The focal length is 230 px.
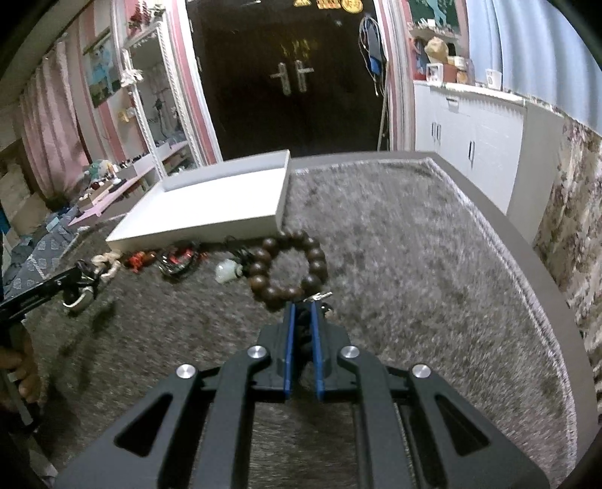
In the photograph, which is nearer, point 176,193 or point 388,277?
point 388,277

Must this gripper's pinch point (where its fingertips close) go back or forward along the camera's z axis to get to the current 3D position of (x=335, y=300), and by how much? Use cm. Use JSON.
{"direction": "forward", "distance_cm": 7.4}

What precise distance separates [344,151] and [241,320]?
1.85m

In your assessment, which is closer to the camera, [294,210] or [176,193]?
[294,210]

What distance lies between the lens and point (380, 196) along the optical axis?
1.063 feet

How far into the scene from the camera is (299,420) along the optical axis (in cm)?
12.8

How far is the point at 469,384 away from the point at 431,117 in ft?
4.64

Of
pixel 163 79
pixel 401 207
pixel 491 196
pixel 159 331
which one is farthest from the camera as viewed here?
pixel 163 79

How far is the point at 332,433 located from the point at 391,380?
9.4cm

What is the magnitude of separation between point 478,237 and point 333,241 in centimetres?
18.7

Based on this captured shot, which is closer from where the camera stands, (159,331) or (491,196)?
(159,331)

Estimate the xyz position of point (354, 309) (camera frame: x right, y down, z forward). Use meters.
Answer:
(0.046, 0.054, 0.192)

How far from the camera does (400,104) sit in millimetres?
1297

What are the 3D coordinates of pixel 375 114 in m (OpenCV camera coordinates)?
(0.585, -1.053, 1.548)

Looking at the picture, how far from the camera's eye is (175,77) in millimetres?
1091

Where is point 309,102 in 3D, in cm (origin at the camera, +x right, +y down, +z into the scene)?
(5.7, -111.1, 152.5)

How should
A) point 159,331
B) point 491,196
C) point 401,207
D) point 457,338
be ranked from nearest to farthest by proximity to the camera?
point 457,338 → point 159,331 → point 401,207 → point 491,196

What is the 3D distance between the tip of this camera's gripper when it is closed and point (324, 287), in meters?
0.09

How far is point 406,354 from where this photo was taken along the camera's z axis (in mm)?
152

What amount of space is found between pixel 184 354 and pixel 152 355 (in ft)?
0.13

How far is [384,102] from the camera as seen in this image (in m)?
1.45

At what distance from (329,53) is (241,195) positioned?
1.62 meters

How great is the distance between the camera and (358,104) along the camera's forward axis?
4.946 feet

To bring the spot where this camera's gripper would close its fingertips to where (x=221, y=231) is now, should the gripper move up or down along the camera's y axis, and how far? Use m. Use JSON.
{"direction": "up", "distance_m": 0.057}

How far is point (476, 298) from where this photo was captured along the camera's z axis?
17.1 centimetres

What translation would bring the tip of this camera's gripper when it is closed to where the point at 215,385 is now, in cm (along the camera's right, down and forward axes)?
(-3.0, 1.0, -6.4)

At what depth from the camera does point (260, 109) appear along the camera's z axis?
1.57m
